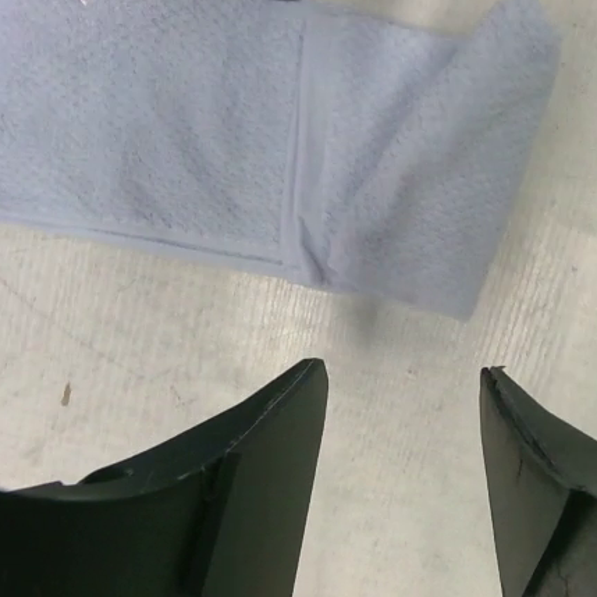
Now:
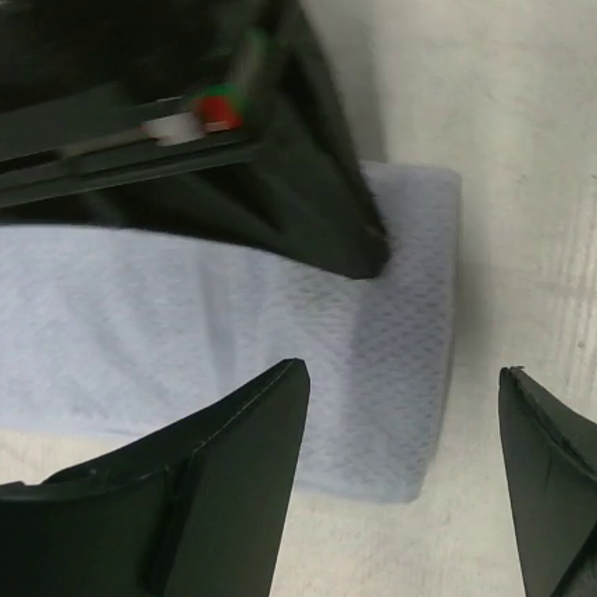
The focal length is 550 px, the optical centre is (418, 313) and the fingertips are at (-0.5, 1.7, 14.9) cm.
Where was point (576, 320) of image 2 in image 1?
[575, 248]
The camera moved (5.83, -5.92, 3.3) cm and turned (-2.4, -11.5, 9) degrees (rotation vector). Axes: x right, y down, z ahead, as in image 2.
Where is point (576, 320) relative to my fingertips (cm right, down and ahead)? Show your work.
In image 1: (575, 248)
Lens distortion: small
Without the rotation = (575, 248) rotated by (2.4, 11.5, -9) degrees = (689, 183)
Disparity in y = 183 - 320 = -137 px
Pixels from centre = 183 - 313 = -130 px
Depth = (focal length · move down - pixels from centre · move ahead) / disparity = (550 · (-5.92) - (-130) · 3.3) / (-137) = (-3256 - (-429)) / (-137) = -2827 / (-137) = 20.6 cm
Right of the camera = (x - centre x) · depth / focal length = (576 - 418) · 20.6 / 550 = 5.9 cm
Down from the camera = (y - centre y) · depth / focal length = (320 - 313) · 20.6 / 550 = 0.3 cm
Offset = (right, down, depth) - fingertips = (5.9, 0.3, 20.6) - (-0.5, 1.7, 14.9) = (6.4, -1.4, 5.7) cm
Would the fingertips close on that exact spot? no
